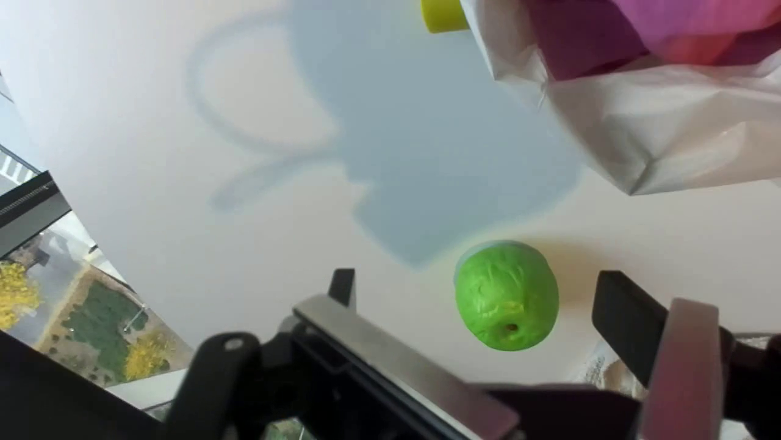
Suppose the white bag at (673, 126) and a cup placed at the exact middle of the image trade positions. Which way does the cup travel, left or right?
right
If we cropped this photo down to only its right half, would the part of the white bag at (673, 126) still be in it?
yes
